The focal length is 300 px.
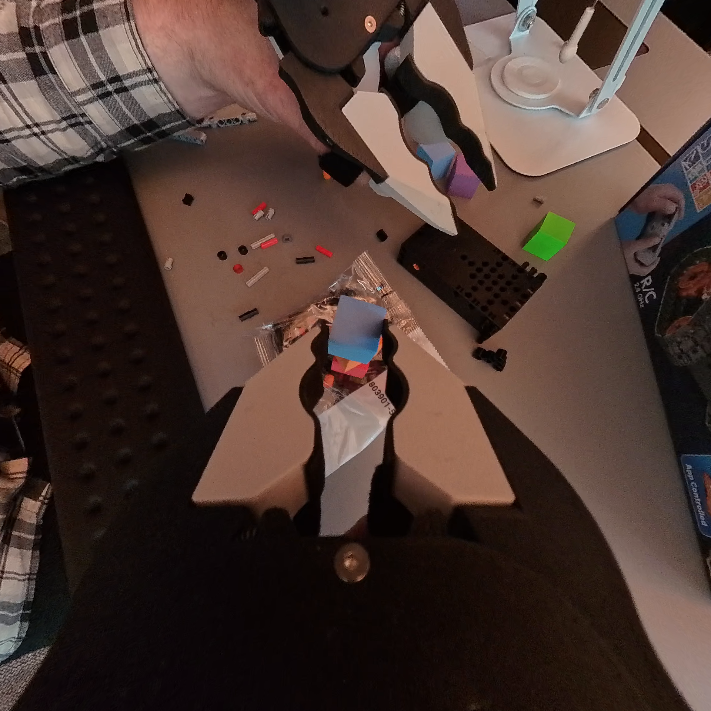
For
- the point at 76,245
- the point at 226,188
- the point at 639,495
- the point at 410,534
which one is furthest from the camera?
the point at 226,188

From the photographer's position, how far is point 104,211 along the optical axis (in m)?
0.251

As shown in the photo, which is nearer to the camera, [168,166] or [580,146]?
[168,166]

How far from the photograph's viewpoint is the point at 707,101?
342 millimetres

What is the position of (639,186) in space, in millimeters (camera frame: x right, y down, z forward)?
(289, -172, 303)

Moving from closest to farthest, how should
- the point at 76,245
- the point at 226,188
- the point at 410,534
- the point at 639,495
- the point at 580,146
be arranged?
the point at 410,534 < the point at 639,495 < the point at 76,245 < the point at 226,188 < the point at 580,146

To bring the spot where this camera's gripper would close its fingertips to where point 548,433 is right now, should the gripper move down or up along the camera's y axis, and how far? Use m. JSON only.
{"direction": "down", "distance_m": 0.075}

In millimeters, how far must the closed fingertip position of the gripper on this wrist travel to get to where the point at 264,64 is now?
162

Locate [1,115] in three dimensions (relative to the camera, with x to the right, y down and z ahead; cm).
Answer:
(-24.3, -16.5, 20.5)

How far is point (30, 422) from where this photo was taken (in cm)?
30.2

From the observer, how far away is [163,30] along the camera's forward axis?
18.3 cm

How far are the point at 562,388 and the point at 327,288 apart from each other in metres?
0.210

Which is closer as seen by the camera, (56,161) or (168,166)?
(56,161)

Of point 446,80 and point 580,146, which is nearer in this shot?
point 446,80

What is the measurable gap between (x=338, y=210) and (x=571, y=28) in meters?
0.402

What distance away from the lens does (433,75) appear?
0.164 m

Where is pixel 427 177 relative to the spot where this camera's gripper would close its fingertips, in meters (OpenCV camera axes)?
(0.042, -0.091, 0.026)

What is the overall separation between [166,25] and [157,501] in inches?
10.63

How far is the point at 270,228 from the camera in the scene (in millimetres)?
275

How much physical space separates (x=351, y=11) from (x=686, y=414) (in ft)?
1.073

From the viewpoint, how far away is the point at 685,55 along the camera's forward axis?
36.4 centimetres

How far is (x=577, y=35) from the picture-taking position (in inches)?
7.89

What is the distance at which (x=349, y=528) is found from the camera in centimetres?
20.6

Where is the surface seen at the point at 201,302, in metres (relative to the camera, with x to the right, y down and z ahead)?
(-0.130, -0.044, 0.251)

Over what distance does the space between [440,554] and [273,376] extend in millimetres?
68

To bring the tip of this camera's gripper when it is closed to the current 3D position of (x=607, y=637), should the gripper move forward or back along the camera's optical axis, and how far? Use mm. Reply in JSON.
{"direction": "back", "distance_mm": 108}

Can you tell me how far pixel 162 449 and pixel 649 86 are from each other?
618 mm
